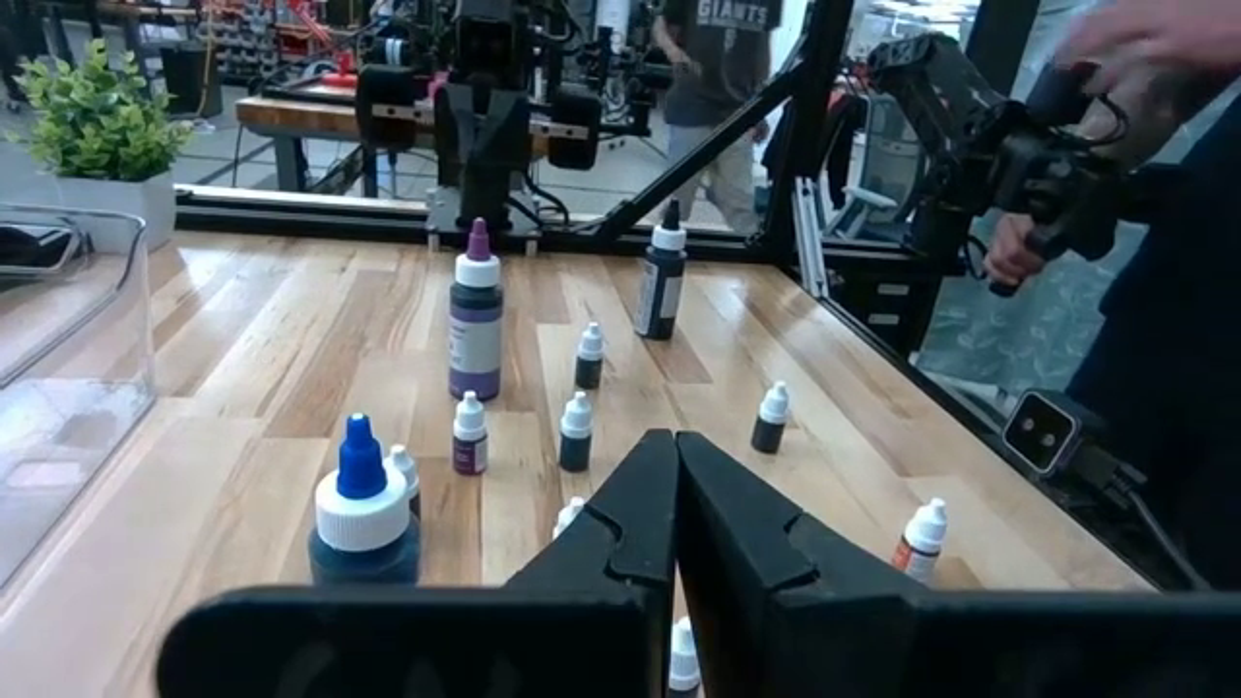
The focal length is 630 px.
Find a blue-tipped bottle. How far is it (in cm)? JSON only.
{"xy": [363, 536], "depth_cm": 19.0}
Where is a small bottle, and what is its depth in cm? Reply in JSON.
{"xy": [666, 251], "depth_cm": 51.7}
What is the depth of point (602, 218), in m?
0.756
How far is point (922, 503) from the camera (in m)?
0.388
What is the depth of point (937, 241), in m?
0.819
